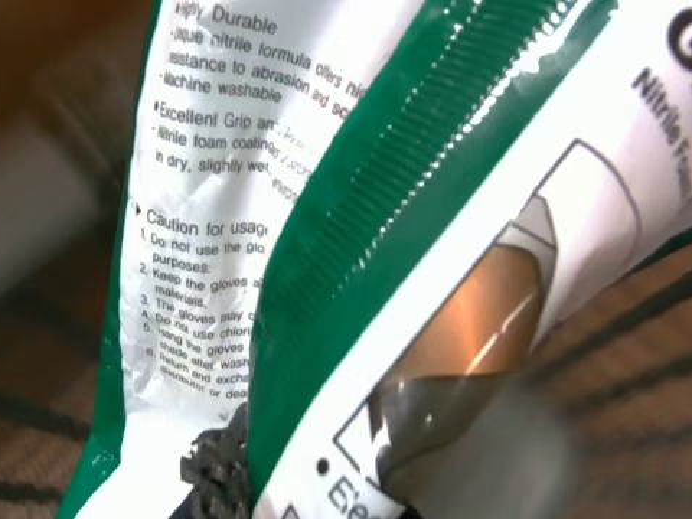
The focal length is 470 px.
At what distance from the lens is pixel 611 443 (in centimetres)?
38.9

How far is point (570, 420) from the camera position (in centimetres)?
39.4

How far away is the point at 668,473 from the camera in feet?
1.252

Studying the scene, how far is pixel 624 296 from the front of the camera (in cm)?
44.9

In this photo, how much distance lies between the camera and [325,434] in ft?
0.227

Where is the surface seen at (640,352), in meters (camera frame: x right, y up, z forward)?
(0.253, -0.081, 0.426)

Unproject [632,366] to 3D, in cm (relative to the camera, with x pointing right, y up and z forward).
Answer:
(24.2, -9.2, 41.9)

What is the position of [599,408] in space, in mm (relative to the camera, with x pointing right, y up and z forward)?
(206, -122, 400)

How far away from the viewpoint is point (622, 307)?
0.444 m

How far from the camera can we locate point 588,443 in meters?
0.387

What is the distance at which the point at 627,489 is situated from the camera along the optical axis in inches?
14.73

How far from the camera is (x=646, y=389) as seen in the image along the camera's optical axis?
1.348 feet
